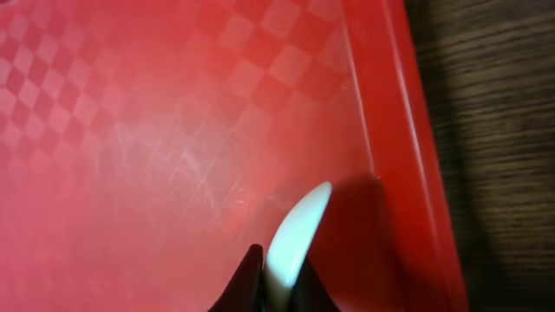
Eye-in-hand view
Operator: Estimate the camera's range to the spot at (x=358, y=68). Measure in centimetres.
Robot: Somewhere near 9.2cm.
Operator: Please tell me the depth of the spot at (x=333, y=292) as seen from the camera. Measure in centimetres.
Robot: 9.6cm, roughly.
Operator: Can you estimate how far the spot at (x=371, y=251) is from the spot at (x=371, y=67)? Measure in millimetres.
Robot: That's roughly 59mm.
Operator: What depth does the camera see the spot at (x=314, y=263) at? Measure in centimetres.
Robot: About 9.8cm.
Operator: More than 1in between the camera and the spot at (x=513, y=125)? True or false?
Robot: true
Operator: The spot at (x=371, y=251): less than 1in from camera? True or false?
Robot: false
